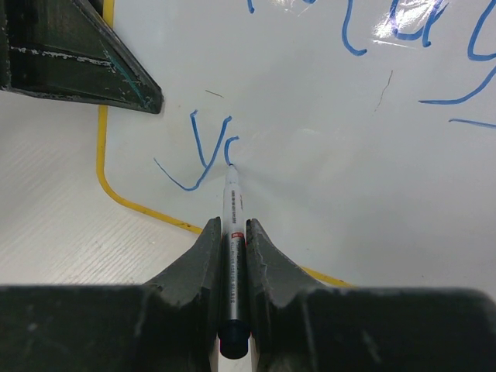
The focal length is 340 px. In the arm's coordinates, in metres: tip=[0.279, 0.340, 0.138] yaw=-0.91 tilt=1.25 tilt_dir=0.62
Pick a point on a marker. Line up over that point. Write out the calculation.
Marker: pixel (234, 305)
Going straight down, the gripper lands at: (235, 224)
Offset right in the picture ≈ -0.006 m
Offset up in the picture ≈ -0.035 m
Picture right, in the arm's axes = (cos(yaw), sin(yaw)) = (cos(-0.91), sin(-0.91)) = (0.614, -0.790)
Picture up, in the arm's axes = (-sin(yaw), cos(yaw)) = (0.790, 0.614)
Move = offset right × picture right + offset up × picture up = -0.006 × (0.614, -0.790) + (-0.035) × (0.790, 0.614) = (-0.031, -0.017) m
New position = tip + move = (0.279, 0.340) + (-0.031, -0.017) = (0.248, 0.323) m
Distance to move = √((-0.031)² + (-0.017)²) = 0.035 m
Lined up before the move (within 0.02 m)? 0.035 ≥ 0.02, so no
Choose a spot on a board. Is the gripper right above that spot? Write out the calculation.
Board: pixel (380, 108)
Going straight down, the gripper lands at: (235, 224)
Offset right in the picture ≈ 0.077 m
Offset up in the picture ≈ 0.065 m
Picture right, in the arm's axes = (cos(yaw), sin(yaw)) = (cos(-0.91), sin(-0.91)) = (0.614, -0.790)
Picture up, in the arm's axes = (-sin(yaw), cos(yaw)) = (0.790, 0.614)
Move = offset right × picture right + offset up × picture up = 0.077 × (0.614, -0.790) + 0.065 × (0.790, 0.614) = (0.099, -0.021) m
New position = tip + move = (0.279, 0.340) + (0.099, -0.021) = (0.378, 0.319) m
Distance to move = √(0.099² + (-0.021)²) = 0.101 m
Lined up (within 0.02 m)? 0.101 ≥ 0.02, so no
